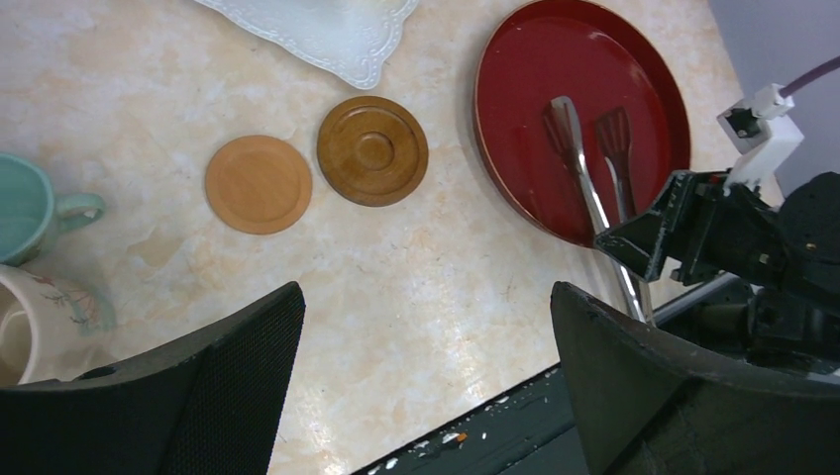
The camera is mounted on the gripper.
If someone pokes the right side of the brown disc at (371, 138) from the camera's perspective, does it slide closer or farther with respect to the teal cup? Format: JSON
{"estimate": "closer"}
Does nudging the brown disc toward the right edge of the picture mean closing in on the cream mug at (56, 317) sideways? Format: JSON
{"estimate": "no"}
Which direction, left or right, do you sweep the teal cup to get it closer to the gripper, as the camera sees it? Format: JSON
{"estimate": "right"}
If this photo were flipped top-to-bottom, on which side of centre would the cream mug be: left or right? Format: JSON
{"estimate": "left"}
